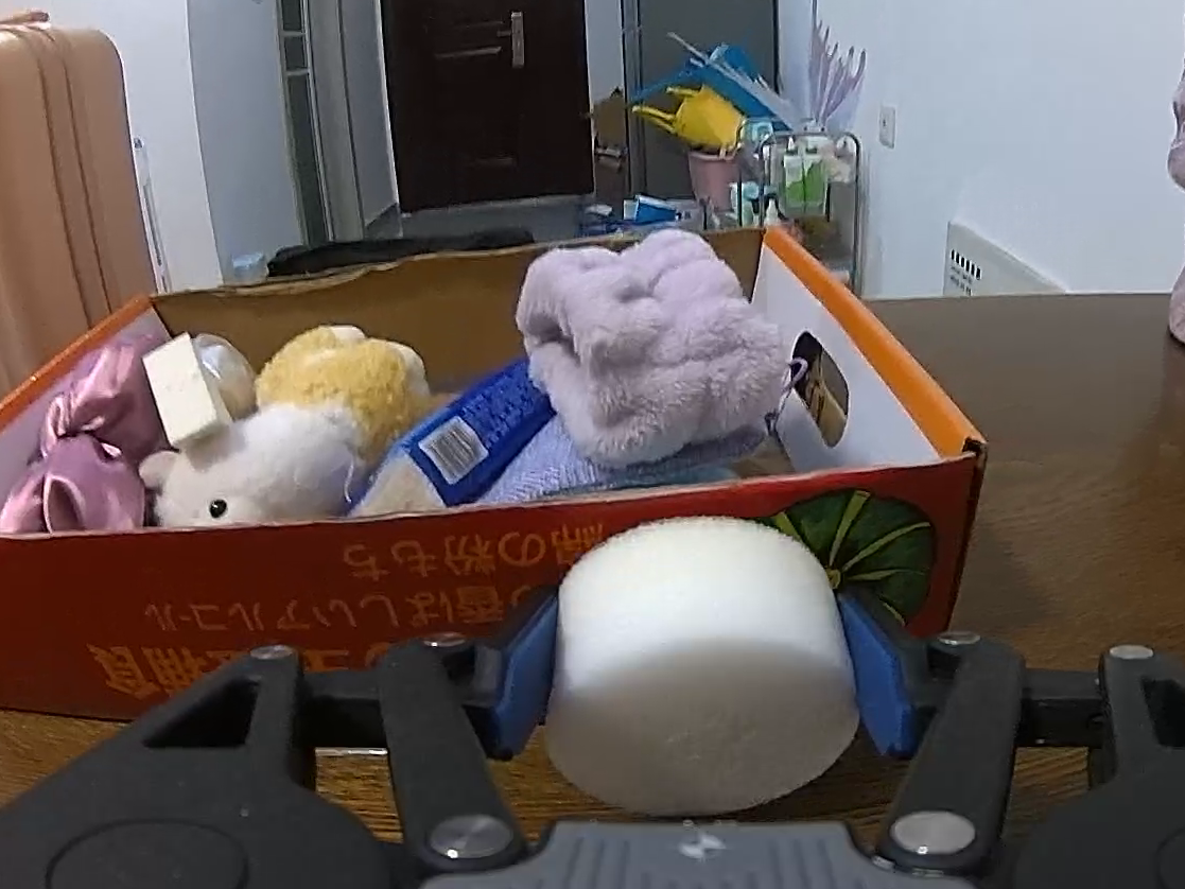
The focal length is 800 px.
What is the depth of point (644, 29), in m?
2.596
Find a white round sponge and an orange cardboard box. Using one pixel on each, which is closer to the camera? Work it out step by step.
White round sponge: at (706, 685), depth ≈ 11.5 cm
Orange cardboard box: at (39, 623), depth ≈ 15.3 cm
Depths: 11.5 < 15.3
Closer: white round sponge
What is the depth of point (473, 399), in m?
0.248
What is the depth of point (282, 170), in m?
2.828
